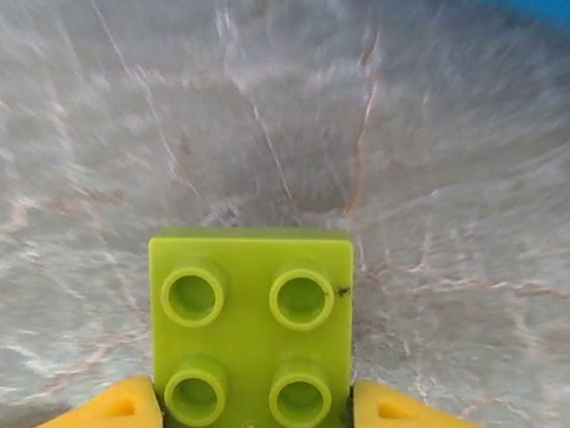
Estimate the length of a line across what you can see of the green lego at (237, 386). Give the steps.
Real size ~ 3.0 cm
Edges: (155, 386), (349, 386)
Apparent size = 349 - 155 = 194 px
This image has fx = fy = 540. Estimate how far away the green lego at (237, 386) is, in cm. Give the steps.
Depth = focal length * real size / apparent size = 540 * 3.0 / 194 = 8.4 cm
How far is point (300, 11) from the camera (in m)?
0.122
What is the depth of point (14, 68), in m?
0.125
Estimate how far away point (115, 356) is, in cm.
12.8
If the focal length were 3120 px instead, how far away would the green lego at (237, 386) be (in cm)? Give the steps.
Depth = focal length * real size / apparent size = 3120 * 3.0 / 194 = 48.2 cm
